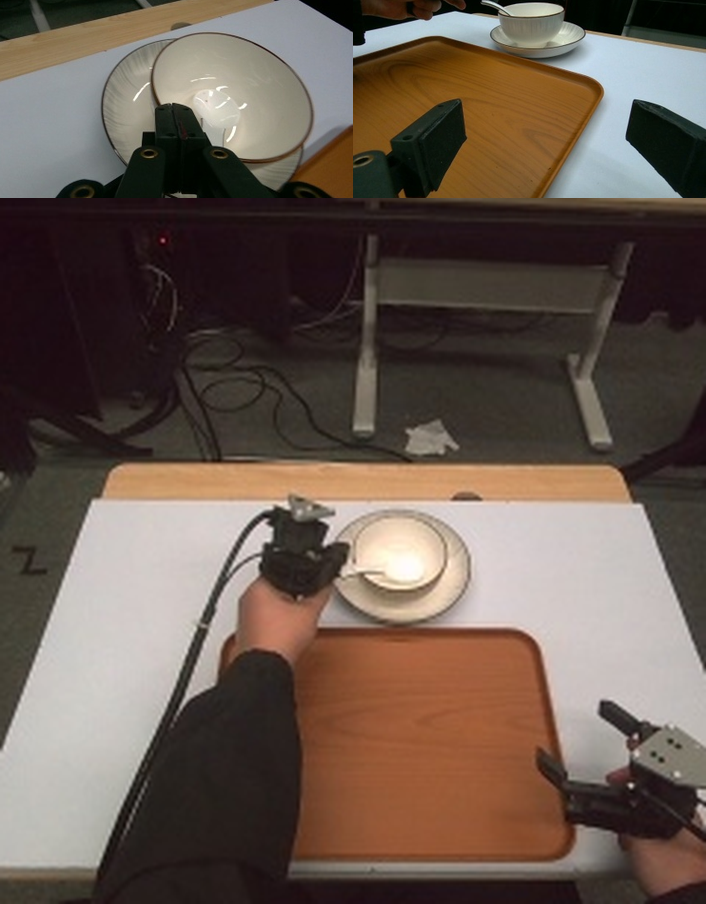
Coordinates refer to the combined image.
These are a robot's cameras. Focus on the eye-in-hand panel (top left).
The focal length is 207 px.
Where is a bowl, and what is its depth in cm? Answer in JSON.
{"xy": [236, 92], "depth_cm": 18.6}
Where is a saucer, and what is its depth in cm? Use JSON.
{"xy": [128, 106], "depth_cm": 20.4}
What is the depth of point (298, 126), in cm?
14.1
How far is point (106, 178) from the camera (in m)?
0.174
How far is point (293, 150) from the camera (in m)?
0.123
